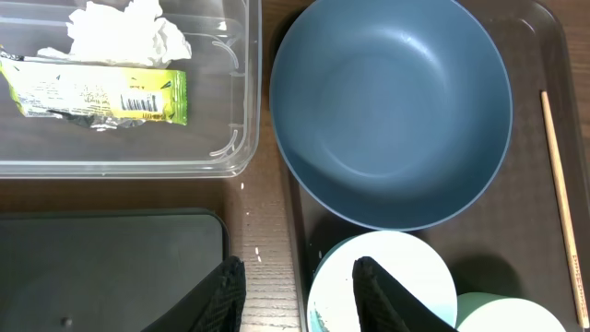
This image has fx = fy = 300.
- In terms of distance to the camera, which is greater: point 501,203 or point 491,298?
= point 501,203
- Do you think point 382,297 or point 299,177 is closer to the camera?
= point 382,297
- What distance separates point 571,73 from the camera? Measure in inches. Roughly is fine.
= 12
